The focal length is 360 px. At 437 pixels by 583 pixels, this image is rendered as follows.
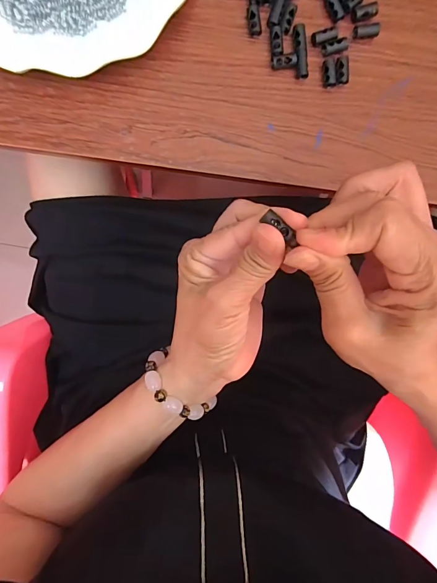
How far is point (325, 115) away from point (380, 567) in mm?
303

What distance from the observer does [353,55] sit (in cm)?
27.9

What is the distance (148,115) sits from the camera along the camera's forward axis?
0.892 feet

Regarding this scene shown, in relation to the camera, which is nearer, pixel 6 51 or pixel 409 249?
pixel 409 249

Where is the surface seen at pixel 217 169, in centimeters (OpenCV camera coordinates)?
(-0.1, -9.6, 28.0)

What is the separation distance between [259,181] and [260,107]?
55 millimetres

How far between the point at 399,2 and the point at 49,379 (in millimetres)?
467

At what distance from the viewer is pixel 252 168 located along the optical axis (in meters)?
0.280

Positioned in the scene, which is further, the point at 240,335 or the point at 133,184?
the point at 133,184

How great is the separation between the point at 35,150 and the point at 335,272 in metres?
0.234

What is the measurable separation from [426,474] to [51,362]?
39.7 centimetres

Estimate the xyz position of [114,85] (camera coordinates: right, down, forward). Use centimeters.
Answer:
(-7.8, -15.3, 26.7)

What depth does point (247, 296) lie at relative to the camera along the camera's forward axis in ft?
0.670

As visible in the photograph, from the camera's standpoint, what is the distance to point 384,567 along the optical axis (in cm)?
19.9

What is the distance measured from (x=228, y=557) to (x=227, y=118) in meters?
0.294

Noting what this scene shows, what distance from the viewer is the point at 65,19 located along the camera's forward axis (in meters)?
0.249

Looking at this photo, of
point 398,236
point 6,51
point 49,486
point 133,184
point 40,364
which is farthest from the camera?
point 133,184

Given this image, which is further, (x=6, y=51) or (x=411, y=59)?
(x=411, y=59)

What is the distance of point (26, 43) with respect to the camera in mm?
243

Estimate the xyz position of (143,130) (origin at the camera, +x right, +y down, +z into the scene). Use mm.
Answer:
(-57, -122, 271)

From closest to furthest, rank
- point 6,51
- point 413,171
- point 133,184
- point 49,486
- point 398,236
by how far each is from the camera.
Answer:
1. point 398,236
2. point 413,171
3. point 6,51
4. point 49,486
5. point 133,184

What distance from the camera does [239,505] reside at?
0.727 ft

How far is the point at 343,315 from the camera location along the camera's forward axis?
7.28 inches
